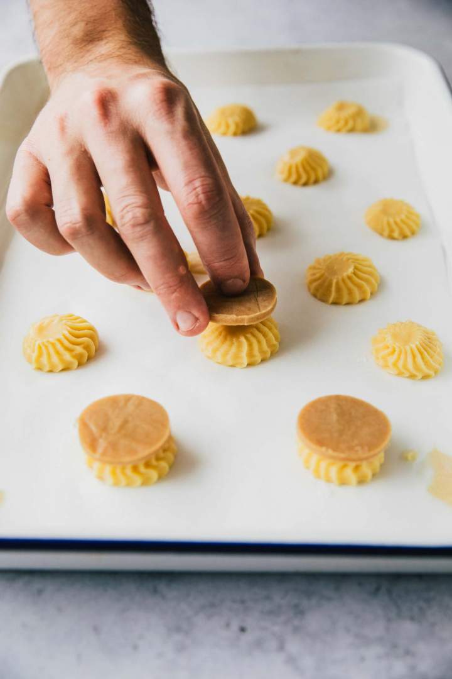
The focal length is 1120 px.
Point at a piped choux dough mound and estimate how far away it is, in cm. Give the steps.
Location: (127, 440)
Edge pixels: (85, 408), (168, 471)
Apparent span = sqrt((168 - 85)**2 + (471 - 408)**2) = 104 px
Physical span ~ 4.7 cm
Distance = focal length * physical span / apparent span = 1120 * 4.7 / 104 = 50.6 cm
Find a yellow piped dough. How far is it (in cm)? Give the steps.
Location: (136, 469)
Edge pixels: (95, 476), (173, 461)
Apparent span = sqrt((173 - 95)**2 + (476 - 461)**2) = 79 px
Physical span ~ 3.6 cm
Distance = focal length * physical span / apparent span = 1120 * 3.6 / 79 = 51.0 cm
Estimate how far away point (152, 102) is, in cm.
51.1
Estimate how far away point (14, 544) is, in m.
0.474
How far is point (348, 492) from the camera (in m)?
0.503
